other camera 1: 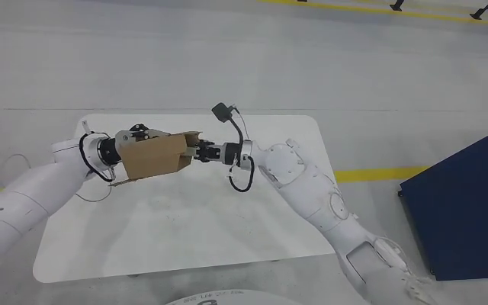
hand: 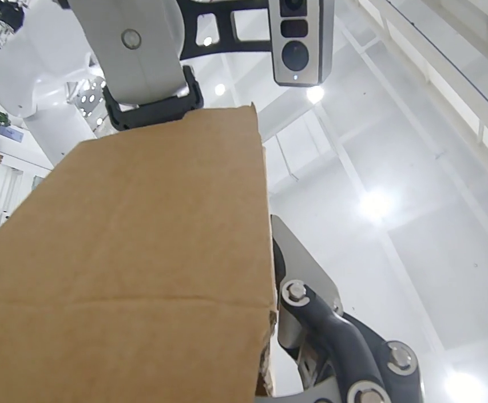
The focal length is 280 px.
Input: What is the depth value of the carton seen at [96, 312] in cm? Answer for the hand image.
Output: Around 6.0 cm.
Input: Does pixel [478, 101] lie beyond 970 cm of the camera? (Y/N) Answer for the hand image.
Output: N.
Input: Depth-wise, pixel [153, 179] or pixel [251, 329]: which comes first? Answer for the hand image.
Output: Pixel [251, 329].
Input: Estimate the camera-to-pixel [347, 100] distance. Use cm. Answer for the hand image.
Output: Around 606.0 cm.
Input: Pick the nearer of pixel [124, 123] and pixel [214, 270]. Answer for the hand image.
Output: Pixel [214, 270].
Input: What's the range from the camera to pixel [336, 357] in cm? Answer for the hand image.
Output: Around 6.5 cm.
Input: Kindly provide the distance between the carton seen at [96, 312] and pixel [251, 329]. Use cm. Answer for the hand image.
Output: Around 3.5 cm.
